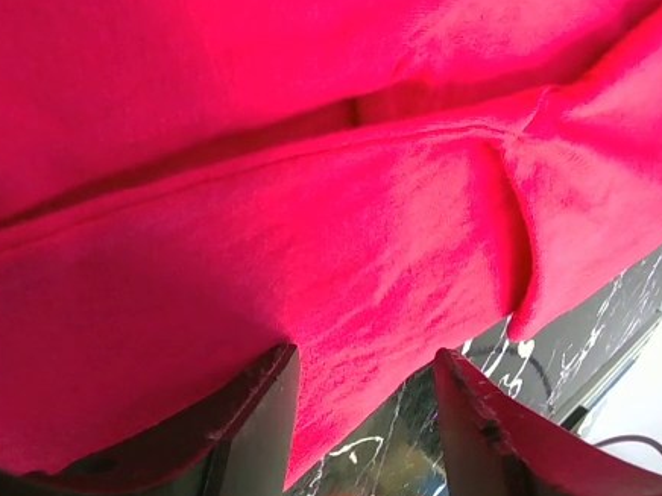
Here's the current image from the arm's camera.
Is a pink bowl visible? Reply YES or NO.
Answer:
NO
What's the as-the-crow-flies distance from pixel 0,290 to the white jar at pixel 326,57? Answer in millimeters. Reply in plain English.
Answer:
I don't see the white jar anywhere in the frame.
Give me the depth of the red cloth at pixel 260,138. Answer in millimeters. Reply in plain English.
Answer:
The red cloth at pixel 260,138 has a depth from the camera of 104 mm.
